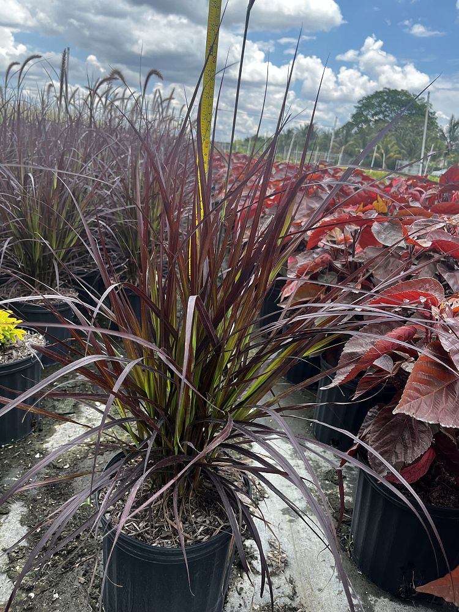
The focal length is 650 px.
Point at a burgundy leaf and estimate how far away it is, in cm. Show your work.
Position in the image: (371, 348)
Edges: (324, 387), (411, 325)
Apparent size = sqrt((411 - 324)**2 + (387 - 325)**2) = 107 px
Real size ~ 20.9 cm
Depth = focal length * real size / apparent size = 650 * 20.9 / 107 = 127.0 cm
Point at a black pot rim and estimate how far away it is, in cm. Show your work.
Position in the image: (158, 549)
Edges: (101, 518), (203, 556)
Apparent size = sqrt((203 - 101)**2 + (556 - 518)**2) = 109 px
Real size ~ 18.9 cm
Depth = focal length * real size / apparent size = 650 * 18.9 / 109 = 112.7 cm
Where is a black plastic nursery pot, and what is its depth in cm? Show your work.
Position in the image: (343, 409)
Edges: (315, 436), (388, 385)
Apparent size = sqrt((388 - 315)**2 + (436 - 385)**2) = 89 px
Real size ~ 25.1 cm
Depth = focal length * real size / apparent size = 650 * 25.1 / 89 = 183.3 cm
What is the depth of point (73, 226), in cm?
227.2
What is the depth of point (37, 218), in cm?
212.0
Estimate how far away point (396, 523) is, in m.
1.34
